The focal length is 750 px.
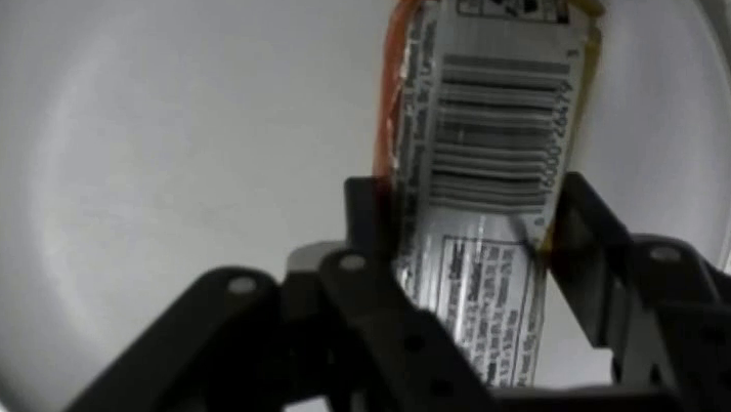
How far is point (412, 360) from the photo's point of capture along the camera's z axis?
0.095 metres

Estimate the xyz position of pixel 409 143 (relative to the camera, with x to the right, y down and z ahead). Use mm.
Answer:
(9, -13, 154)

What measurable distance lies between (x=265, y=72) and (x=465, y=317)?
10.6 cm

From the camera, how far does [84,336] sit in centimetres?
26.8

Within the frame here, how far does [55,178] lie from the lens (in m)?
0.239

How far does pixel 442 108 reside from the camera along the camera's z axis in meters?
0.150

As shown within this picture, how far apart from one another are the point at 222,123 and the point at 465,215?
0.107m

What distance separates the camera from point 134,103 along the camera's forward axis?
0.753 ft

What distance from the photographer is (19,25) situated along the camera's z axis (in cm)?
20.8

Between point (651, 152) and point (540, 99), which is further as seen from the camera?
point (651, 152)

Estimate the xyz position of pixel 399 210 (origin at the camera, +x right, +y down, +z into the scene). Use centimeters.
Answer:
(0.7, 0.1, 15.9)

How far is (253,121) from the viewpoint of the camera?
23.7cm

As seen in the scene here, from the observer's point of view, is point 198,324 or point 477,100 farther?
point 477,100

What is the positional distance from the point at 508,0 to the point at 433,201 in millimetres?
43

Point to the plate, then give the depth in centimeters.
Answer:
(148, 89), 22.8 centimeters

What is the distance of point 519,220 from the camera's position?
0.158 metres

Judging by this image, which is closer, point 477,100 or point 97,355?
point 477,100

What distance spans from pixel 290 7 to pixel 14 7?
0.079 metres
